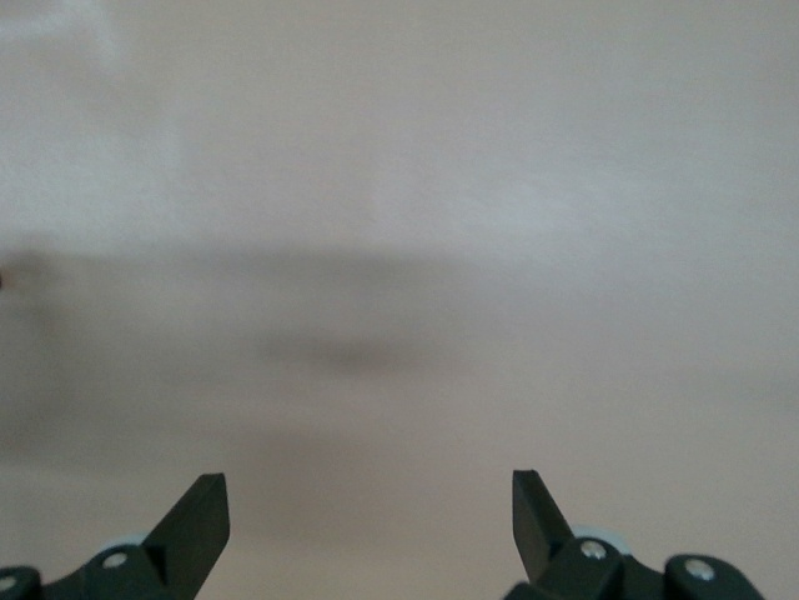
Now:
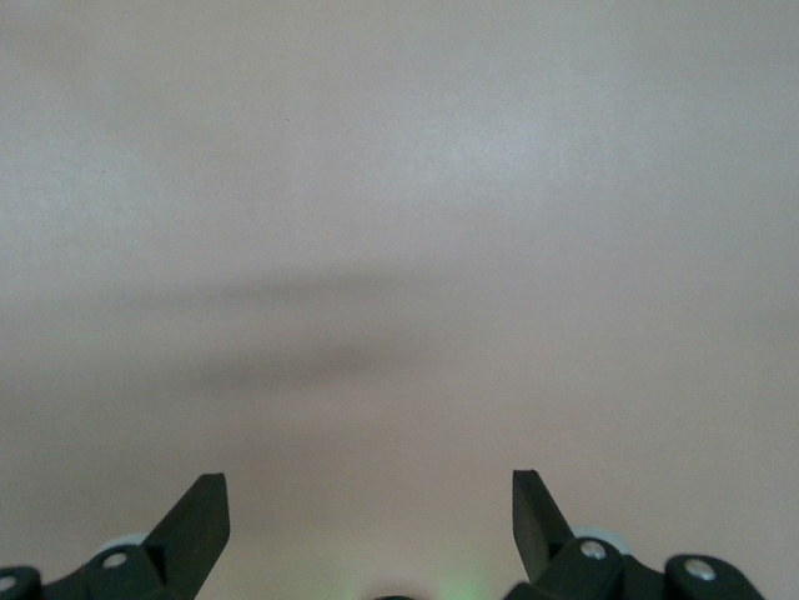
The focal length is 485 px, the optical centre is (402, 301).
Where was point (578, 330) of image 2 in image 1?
[680, 519]
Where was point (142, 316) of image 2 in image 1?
[164, 413]
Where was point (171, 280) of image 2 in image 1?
[203, 379]
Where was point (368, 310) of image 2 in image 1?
[426, 452]
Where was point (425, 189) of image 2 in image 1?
[517, 325]
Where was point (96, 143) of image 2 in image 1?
[145, 214]
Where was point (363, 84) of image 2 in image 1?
[464, 193]
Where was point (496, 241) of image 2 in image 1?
[594, 399]
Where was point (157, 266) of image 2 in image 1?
[190, 361]
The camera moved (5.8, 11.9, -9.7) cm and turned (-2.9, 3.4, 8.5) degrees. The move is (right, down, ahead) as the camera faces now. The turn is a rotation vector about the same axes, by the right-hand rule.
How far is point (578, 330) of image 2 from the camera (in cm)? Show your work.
Match in image 1: (680, 519)
Lens distortion: small
With the camera's turn undone = (680, 519) rotated by (2.9, -3.4, -8.5) degrees = (664, 445)
Shift in y = 445 - 330 = 115 px
Pixels from centre = 445 - 301 = 144 px
Depth = (focal length * move down - pixels from centre * move ahead) / shift = (485 * 11.9 - 144 * (-9.7)) / 115 = (5771.5 - (-1396.8)) / 115 = 7168.3 / 115 = 62.3 cm
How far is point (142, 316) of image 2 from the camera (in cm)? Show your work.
Match in image 1: (164, 413)
Lens distortion: small
With the camera's turn undone = (164, 413) rotated by (2.9, -3.4, -8.5) degrees = (148, 427)
Shift in y = 427 - 316 = 111 px
Pixels from centre = 427 - 301 = 126 px
Depth = (focal length * move down - pixels from centre * move ahead) / shift = (485 * 11.9 - 126 * (-9.7)) / 111 = (5771.5 - (-1222.2)) / 111 = 6993.7 / 111 = 63.0 cm
